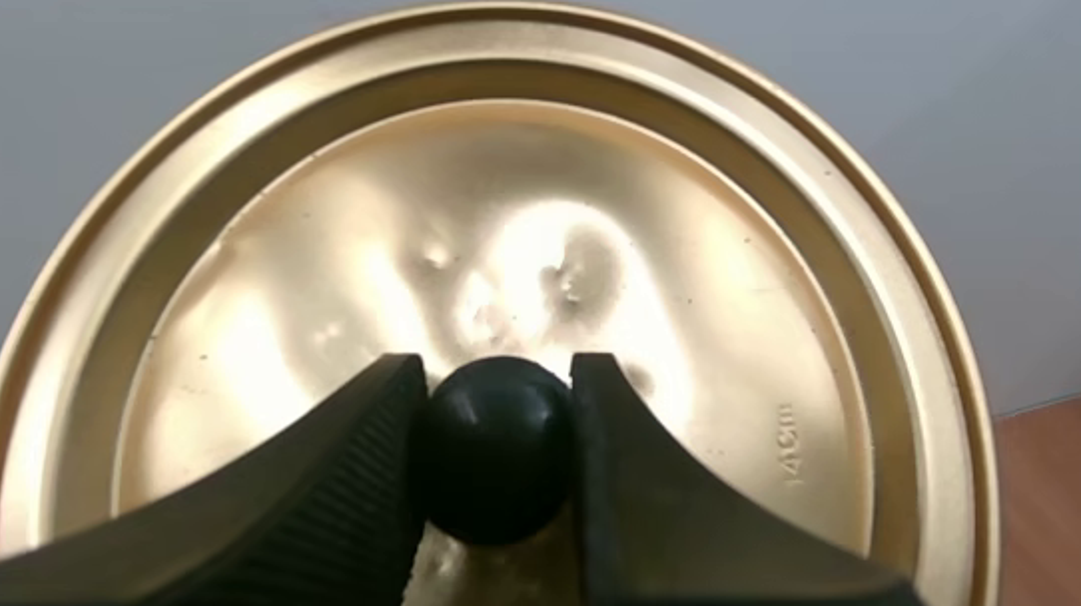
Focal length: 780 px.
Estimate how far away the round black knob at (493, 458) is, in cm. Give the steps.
Physical size ≈ 2.7 cm
Edge pixels: (493, 359), (493, 545)
Size in the image = 545 - 359 = 186 px
Distance = focal length * physical size / size in the image = 780 * 2.7 / 186 = 11.3 cm
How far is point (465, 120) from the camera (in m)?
0.154
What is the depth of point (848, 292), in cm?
14.2
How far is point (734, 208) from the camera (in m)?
0.150
